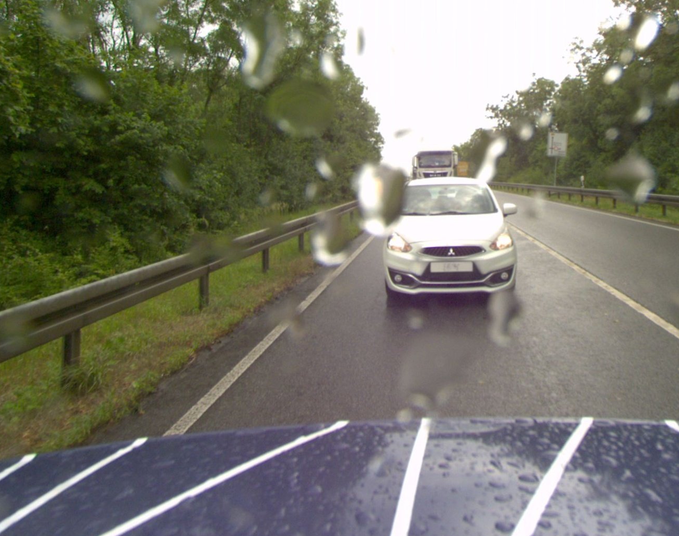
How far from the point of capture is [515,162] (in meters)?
52.0

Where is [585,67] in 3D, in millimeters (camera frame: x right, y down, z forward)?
(13745, -11047, 23200)

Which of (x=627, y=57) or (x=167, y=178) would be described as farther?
(x=627, y=57)

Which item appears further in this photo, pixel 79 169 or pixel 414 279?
pixel 79 169

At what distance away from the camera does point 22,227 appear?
9.26 meters

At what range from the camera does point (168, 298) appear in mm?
5011

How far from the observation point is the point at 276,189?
17.5m

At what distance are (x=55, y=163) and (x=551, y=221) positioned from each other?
1293 cm

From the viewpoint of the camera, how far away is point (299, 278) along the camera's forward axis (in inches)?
317

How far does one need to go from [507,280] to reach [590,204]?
18185 mm

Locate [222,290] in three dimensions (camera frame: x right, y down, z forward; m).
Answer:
(-1.60, 0.27, 7.54)

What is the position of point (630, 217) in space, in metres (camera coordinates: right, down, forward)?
(9.70, -1.56, 14.37)

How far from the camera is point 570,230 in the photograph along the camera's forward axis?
481 inches

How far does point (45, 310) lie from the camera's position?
7290 millimetres

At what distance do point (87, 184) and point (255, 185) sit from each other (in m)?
7.11

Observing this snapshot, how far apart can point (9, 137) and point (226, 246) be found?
5416mm

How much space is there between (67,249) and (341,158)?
21827mm

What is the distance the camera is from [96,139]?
937 centimetres

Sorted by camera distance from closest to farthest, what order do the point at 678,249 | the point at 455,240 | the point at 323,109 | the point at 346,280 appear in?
the point at 455,240 < the point at 346,280 < the point at 678,249 < the point at 323,109

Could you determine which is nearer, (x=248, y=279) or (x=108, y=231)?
(x=248, y=279)

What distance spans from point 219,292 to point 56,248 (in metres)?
3.56

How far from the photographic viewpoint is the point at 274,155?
18828mm

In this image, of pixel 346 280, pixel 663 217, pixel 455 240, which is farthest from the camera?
pixel 663 217
